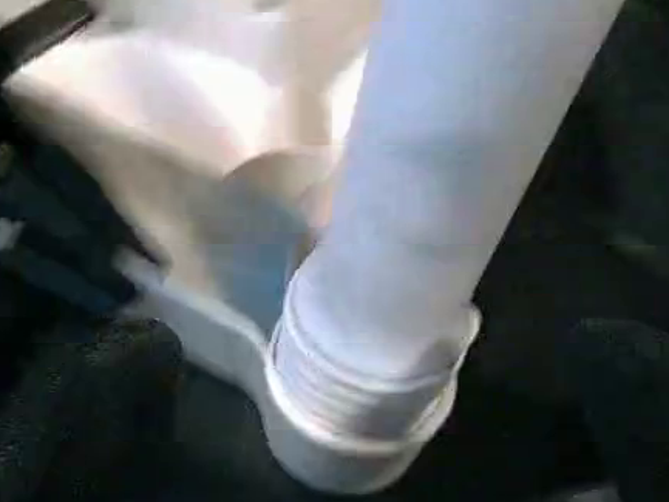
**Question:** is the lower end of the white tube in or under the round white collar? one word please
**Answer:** in

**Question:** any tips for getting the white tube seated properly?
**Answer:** line it up straight with the round opening before pushing, so the threads don't catch at an angle.

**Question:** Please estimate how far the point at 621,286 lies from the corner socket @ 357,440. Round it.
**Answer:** 0.16m.

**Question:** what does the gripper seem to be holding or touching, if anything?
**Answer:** hard to tell, nothing clearly gripped

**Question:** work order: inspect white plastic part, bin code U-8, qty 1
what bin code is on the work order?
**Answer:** the bin code is U-8.

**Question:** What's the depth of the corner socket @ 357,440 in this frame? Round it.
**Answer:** 0.17m.

